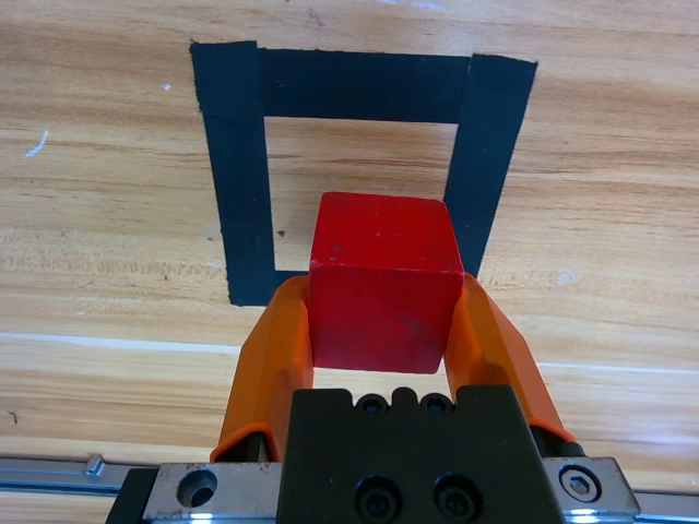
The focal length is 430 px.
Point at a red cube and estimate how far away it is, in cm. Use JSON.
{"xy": [387, 270], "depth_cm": 11.5}
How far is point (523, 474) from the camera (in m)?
0.067
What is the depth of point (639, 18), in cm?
11.8
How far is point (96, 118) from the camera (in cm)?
14.0
